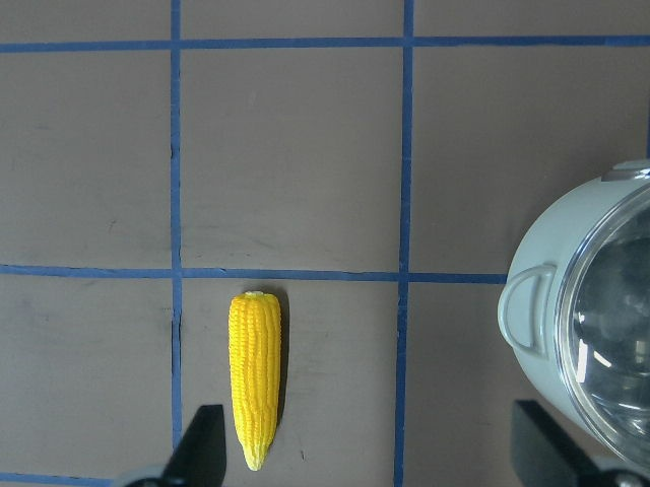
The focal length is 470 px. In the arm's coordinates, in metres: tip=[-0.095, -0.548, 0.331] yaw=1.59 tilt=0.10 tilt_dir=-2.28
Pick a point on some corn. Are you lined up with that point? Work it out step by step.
Corn: pixel (255, 375)
Going straight down, the gripper lands at: (362, 286)
Offset right in the image ≈ -0.106 m
Offset up in the image ≈ -0.081 m
Image right, in the arm's axes = (cos(yaw), sin(yaw)) = (cos(1.59), sin(1.59)) = (-0.019, 1.000)
Image up, in the arm's axes = (-sin(yaw), cos(yaw)) = (-1.000, -0.019)
Move = offset right × image right + offset up × image up = -0.106 × (-0.019, 1.000) + (-0.081) × (-1.000, -0.019) = (0.083, -0.104) m
New position = tip + move = (-0.095, -0.548) + (0.083, -0.104) = (-0.012, -0.652) m
Distance to move = √(0.083² + (-0.104)²) = 0.133 m
Lined up (within 0.02 m)? 0.133 ≥ 0.02, so no
